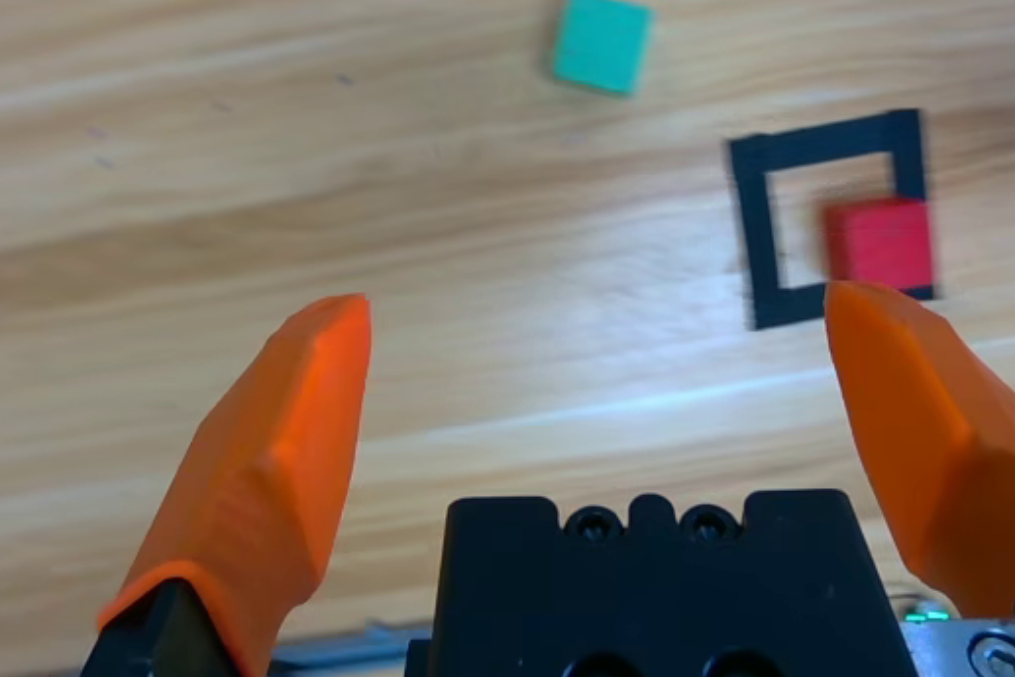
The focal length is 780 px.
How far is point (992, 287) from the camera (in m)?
0.409
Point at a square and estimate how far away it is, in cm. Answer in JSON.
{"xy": [896, 132], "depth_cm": 39.8}
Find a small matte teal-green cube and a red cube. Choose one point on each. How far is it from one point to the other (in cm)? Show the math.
Small matte teal-green cube: pixel (603, 38), depth ≈ 35.4 cm
Red cube: pixel (874, 238), depth ≈ 36.7 cm
Offset across the image ≈ 15.9 cm
Depth offset = 36.7 - 35.4 = 1.3 cm
Straight-line distance = sqrt(offset across the image^2 + depth offset^2) = sqrt(15.9^2 + 1.3^2) = 16.0 cm
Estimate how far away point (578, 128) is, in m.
0.401
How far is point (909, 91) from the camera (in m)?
0.394
